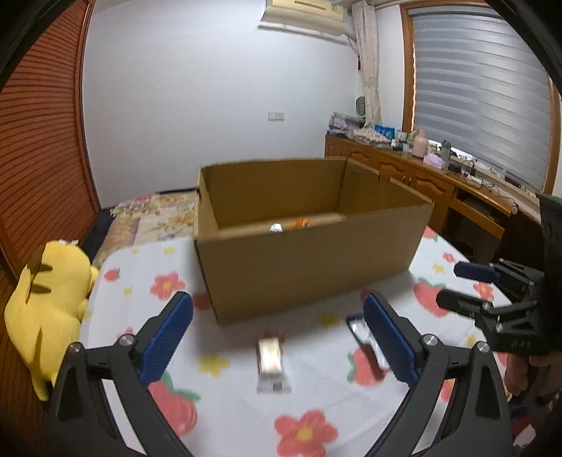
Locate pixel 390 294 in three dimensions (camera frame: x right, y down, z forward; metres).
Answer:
(0.160, 0.088, 0.272)

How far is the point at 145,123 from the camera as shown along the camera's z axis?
4.849 ft

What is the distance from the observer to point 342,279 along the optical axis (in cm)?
25.2

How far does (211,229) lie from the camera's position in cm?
28.6

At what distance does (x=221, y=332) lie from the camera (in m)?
0.222

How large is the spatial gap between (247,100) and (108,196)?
1.660 metres

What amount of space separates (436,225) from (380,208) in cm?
122.5

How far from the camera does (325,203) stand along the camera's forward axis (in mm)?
465

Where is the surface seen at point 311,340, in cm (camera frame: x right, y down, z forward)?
(3.6, 11.9, 21.6)

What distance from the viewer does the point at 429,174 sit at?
3.804 ft

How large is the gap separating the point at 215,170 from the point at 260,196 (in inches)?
3.99

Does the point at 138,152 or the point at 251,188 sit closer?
the point at 251,188

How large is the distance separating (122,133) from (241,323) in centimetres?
208.1

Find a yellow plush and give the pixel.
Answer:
[46, 302]

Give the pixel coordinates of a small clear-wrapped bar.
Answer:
[270, 361]

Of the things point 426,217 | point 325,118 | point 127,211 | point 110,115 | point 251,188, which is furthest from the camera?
point 325,118

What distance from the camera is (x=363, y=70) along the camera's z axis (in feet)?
5.248

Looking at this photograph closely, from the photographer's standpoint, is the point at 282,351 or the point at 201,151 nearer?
the point at 282,351

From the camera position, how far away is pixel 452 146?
124.4cm
